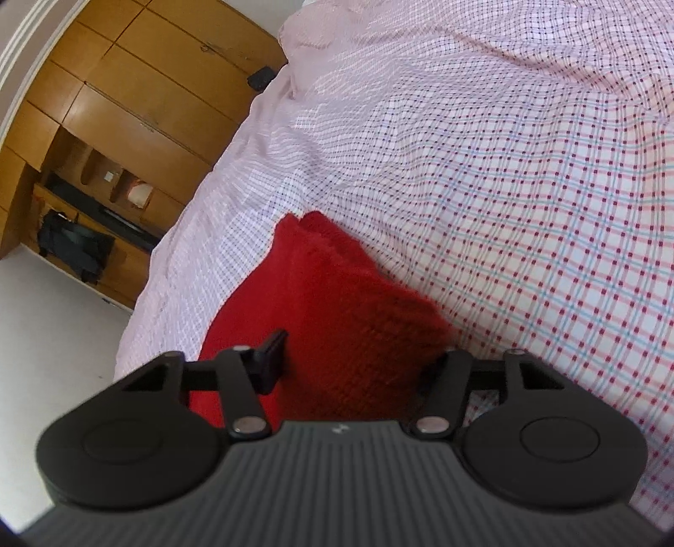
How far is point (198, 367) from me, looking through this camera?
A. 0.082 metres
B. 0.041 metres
A.
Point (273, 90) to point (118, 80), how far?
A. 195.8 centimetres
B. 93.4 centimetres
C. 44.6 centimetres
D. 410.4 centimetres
A.
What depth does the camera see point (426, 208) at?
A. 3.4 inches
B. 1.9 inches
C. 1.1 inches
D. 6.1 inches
D.
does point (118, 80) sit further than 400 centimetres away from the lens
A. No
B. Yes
A.
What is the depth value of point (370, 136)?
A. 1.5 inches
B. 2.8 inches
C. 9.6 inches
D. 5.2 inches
C.
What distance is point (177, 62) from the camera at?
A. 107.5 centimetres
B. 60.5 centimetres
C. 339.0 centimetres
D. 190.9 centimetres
D.
